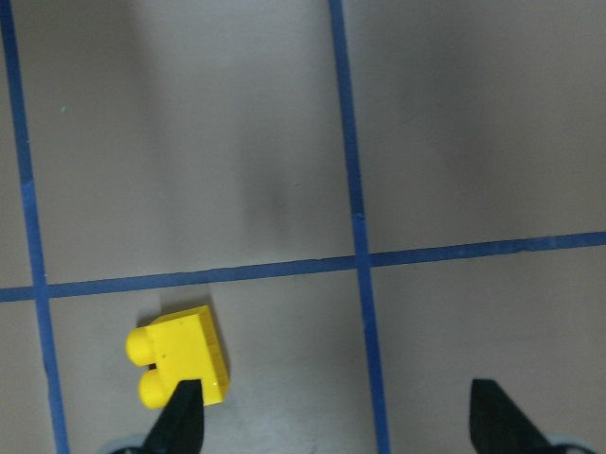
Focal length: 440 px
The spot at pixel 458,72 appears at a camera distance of 33 centimetres.
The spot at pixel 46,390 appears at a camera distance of 33 centimetres.
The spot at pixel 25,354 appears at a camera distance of 33 centimetres.
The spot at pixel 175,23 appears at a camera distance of 32 centimetres.
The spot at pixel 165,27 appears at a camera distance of 32 centimetres.
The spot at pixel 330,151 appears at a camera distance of 33 centimetres.
